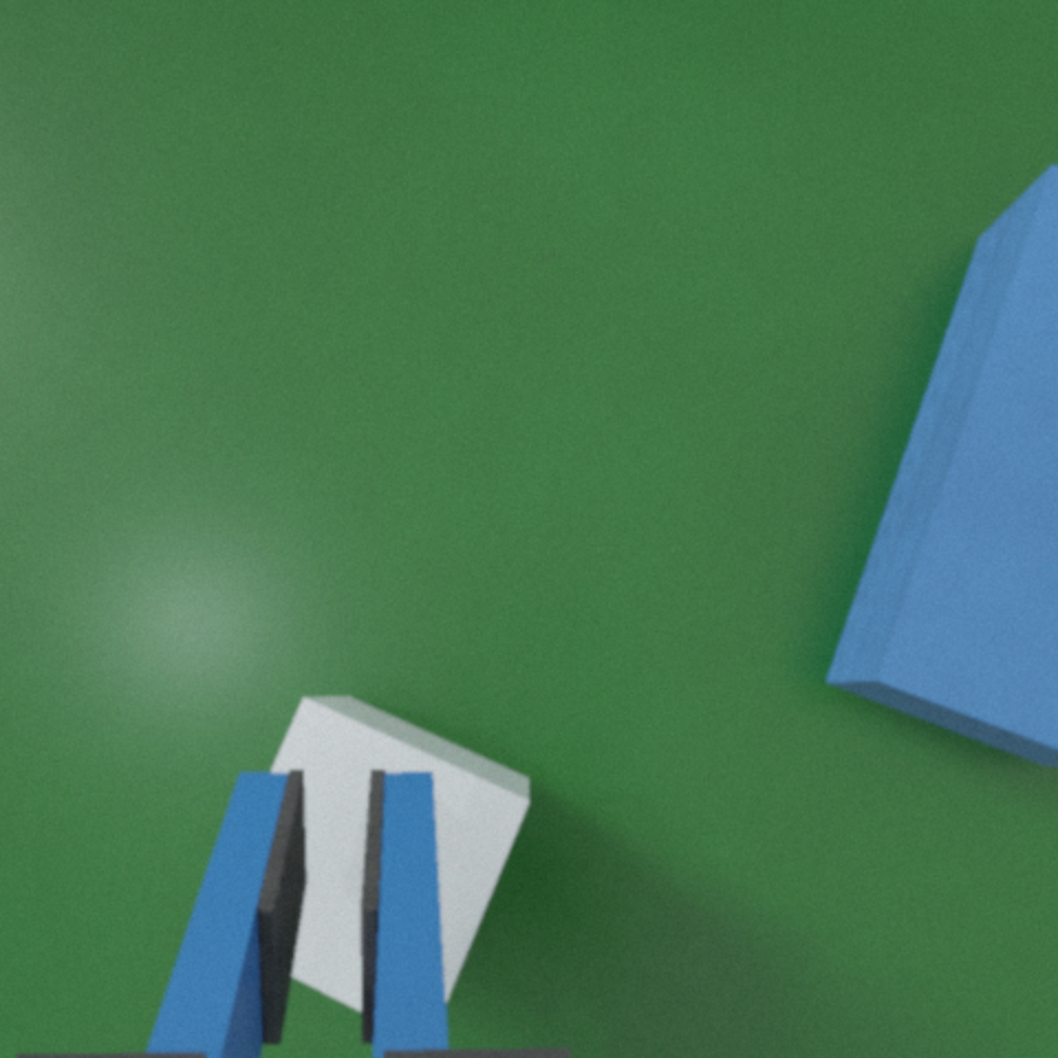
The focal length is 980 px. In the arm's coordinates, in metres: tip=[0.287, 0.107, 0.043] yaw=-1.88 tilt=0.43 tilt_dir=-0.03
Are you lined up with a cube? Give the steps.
Cube: at (338, 832)
Spot straight below the gripper: (364, 807)
Offset right in the picture ≈ -0.005 m
Offset up in the picture ≈ -0.004 m
Picture right, in the arm's axes = (cos(yaw), sin(yaw)) = (cos(-1.88), sin(-1.88)) = (-0.304, -0.953)
Picture up, in the arm's axes = (-sin(yaw), cos(yaw)) = (0.953, -0.304)
Move = offset right × picture right + offset up × picture up = -0.005 × (-0.304, -0.953) + (-0.004) × (0.953, -0.304) = (-0.002, 0.006) m
Target = tip + move = (0.287, 0.107) + (-0.002, 0.006) = (0.285, 0.113) m
Length of the move = √((-0.002)² + 0.006²) = 0.006 m
Lined up (within 0.02 m)? 0.006 < 0.02, so yes
